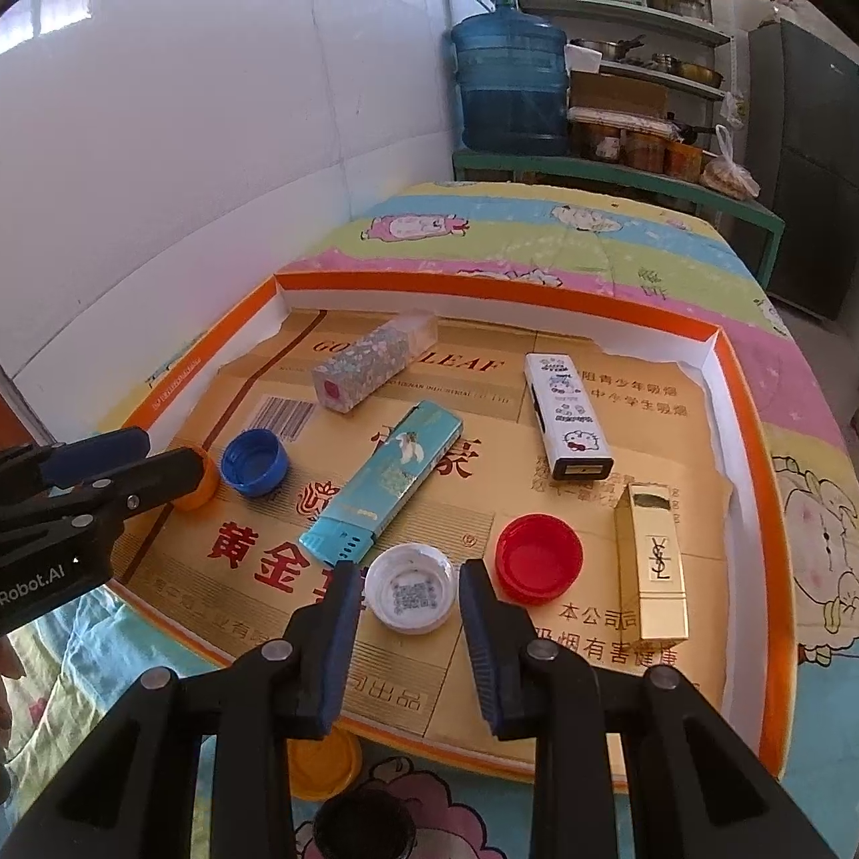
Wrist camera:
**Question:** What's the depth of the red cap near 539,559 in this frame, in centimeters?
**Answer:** 13.7 cm

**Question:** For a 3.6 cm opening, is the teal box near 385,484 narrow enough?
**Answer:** Yep

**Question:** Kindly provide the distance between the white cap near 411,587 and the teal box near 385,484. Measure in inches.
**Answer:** 1.6 in

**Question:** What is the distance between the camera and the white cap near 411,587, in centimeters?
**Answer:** 13.8 cm

